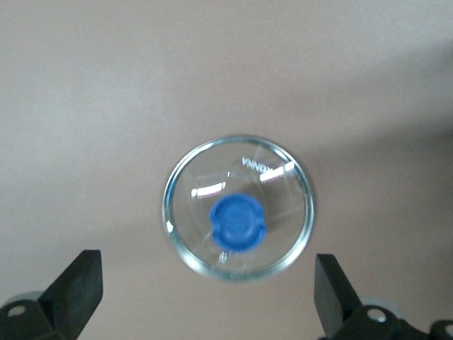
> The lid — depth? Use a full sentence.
The distance between the camera and the lid comes out to 0.373 m.
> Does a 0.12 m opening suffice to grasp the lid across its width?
Nope.
